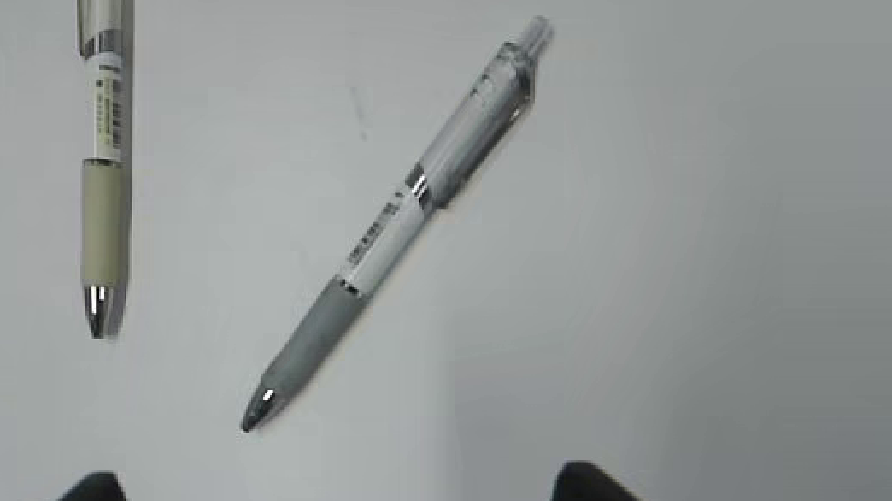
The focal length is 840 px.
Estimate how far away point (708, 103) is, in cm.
23.1
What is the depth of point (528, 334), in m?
0.239
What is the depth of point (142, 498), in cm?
26.0
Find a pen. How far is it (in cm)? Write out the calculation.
Position in the image: (503, 93)
Endpoints: (249, 430), (551, 28)
Span in pixels = √((551 − 249)² + (430 − 28)²) = 503 px
Real span ≈ 14.4 cm
Depth = focal length × real span ÷ span in pixels = 840 × 14.4 ÷ 503 = 24.0 cm
